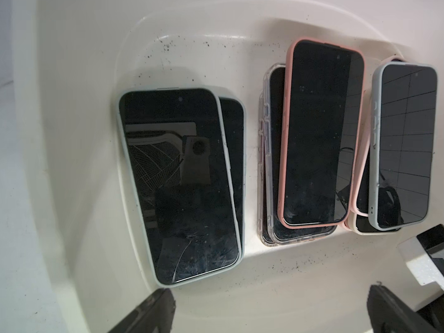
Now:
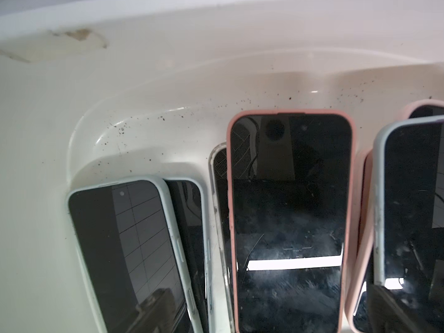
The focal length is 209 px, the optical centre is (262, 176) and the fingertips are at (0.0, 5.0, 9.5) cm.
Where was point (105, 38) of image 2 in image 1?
out of view
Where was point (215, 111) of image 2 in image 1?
[252, 48]
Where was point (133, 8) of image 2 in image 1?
out of view
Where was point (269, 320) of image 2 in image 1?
[305, 206]
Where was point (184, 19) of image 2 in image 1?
out of view
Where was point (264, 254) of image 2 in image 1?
[306, 149]
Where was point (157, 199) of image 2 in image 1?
[213, 108]
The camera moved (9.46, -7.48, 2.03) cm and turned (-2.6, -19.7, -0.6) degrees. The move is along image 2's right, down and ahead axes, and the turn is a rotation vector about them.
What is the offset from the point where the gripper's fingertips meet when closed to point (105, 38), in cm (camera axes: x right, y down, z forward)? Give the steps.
In image 1: out of view, so can't triangulate
Depth by eye ≈ 8.9 cm
Right of the camera ≈ -6.8 cm
Down from the camera ≈ -5.5 cm
From the fingertips = (right, down, depth) - fingertips = (-6.8, -5.5, 8.9) - (0.0, 5.0, 9.5) = (-6.8, -10.5, -0.6) cm
Would closing now pinch that exact spot? no
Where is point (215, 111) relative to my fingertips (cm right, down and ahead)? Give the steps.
In image 1: (252, 48)
Lens distortion: small
With the camera's turn undone = (252, 48) rotated by (2.6, 19.7, 0.6) degrees = (328, 28)
Disparity in x = 328 - 215 = 113 px
Pixels from centre = 328 - 262 = 66 px
Depth = (focal length * move right - pixels from centre * move ahead) / disparity = (209 * 9.46 - 66 * 2.03) / 113 = (1977.14 - 133.98) / 113 = 1843.16 / 113 = 16.3 cm
Right of the camera ≈ -3.7 cm
Down from the camera ≈ -4.8 cm
From the fingertips = (right, down, depth) - fingertips = (-3.7, -4.8, 16.3) - (0.0, 5.0, 9.5) = (-3.7, -9.8, 6.8) cm
Would closing now pinch that exact spot? no
